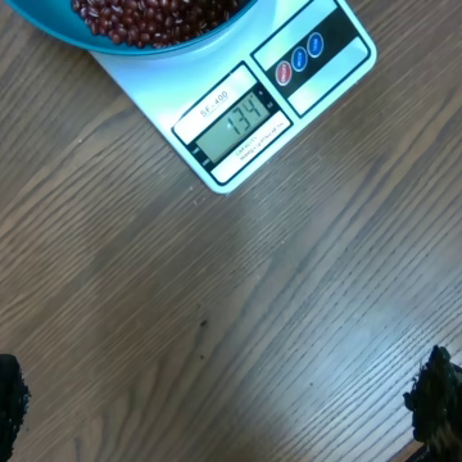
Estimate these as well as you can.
remaining stroke from the gripper tips to the scale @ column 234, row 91 (inches) ... 8.9
TCP vertical move in camera frame for the scale ... up
